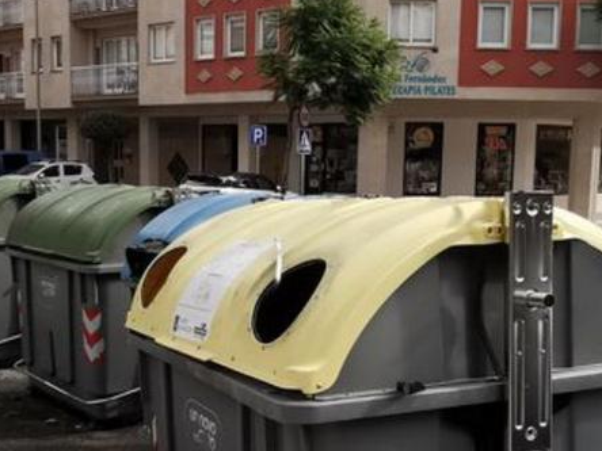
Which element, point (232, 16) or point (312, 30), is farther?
point (232, 16)

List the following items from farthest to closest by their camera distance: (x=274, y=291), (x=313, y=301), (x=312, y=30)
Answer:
(x=312, y=30) → (x=274, y=291) → (x=313, y=301)

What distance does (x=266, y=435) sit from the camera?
3232 mm

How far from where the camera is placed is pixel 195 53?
34224mm

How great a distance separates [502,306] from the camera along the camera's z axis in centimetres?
335

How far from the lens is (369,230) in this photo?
3467mm

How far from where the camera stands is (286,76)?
88.9 feet

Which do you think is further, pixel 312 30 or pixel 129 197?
pixel 312 30

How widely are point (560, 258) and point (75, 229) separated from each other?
4.56 meters

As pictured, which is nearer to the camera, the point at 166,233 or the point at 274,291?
the point at 274,291

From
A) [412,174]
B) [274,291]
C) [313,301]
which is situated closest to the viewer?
[313,301]

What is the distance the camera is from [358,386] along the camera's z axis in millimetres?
3144

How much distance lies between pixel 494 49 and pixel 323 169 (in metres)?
6.93

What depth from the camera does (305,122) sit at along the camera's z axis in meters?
29.6

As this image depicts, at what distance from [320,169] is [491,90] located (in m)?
6.54

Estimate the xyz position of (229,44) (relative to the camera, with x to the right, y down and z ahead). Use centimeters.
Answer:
(-226, -570, 3306)

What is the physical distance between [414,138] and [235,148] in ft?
25.6

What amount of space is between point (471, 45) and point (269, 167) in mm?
9236

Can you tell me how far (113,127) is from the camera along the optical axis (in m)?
36.9

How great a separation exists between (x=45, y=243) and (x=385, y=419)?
4.91 metres

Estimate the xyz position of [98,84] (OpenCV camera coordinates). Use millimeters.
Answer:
(-7317, -5063, 37531)

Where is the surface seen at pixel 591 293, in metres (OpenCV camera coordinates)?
(0.97, 0.23, 3.54)

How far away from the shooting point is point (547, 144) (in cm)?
3245
